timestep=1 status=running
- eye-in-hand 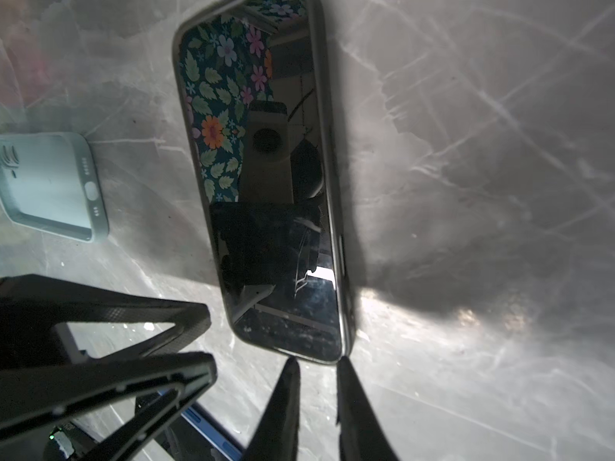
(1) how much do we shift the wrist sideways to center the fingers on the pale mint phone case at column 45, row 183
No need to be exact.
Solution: Left: 0.22 metres.
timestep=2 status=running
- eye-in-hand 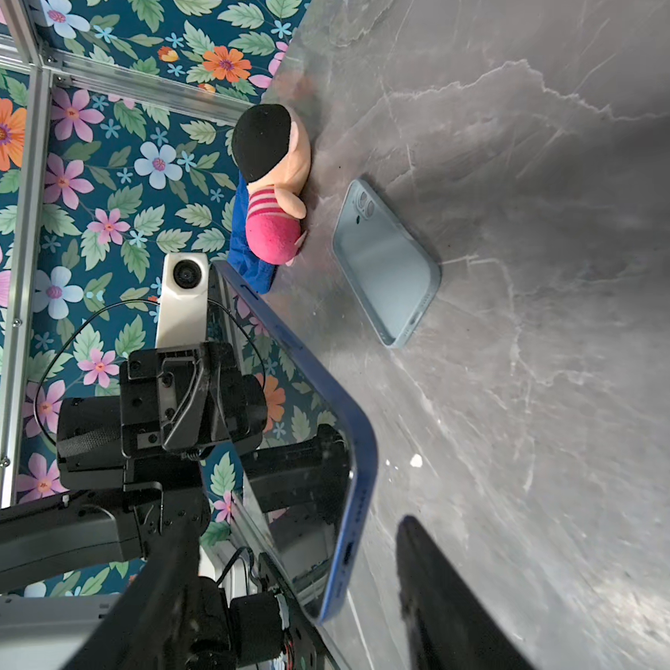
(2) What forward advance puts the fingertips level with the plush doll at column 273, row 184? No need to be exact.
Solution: 0.42 metres.
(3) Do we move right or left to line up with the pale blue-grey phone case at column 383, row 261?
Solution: Right.
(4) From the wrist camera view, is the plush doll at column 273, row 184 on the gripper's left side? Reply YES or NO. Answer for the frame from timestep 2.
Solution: YES.
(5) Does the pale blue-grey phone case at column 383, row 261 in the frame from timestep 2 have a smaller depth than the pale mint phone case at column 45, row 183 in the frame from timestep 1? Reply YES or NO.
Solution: NO.
